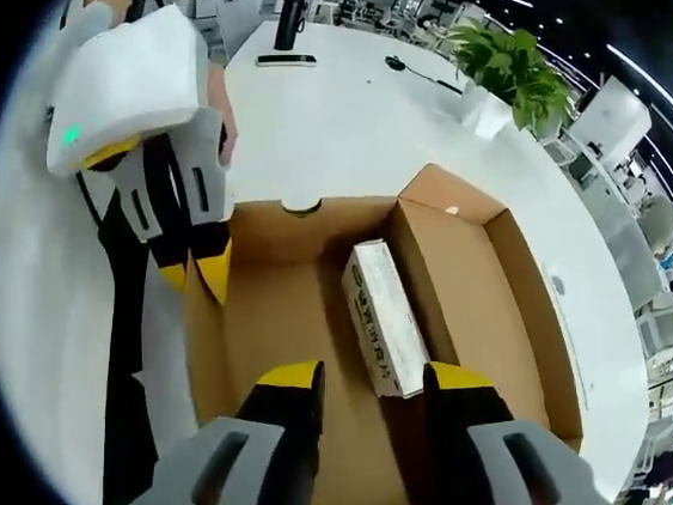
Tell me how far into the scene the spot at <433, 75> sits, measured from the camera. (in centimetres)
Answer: 77.6 cm
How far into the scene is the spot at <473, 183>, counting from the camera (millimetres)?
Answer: 403 mm
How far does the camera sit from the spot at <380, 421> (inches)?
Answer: 7.2 in
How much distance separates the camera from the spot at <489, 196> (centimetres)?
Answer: 22.7 cm
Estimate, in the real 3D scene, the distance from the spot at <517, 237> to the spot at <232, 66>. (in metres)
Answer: 0.706 m
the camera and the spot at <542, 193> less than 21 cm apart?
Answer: nope
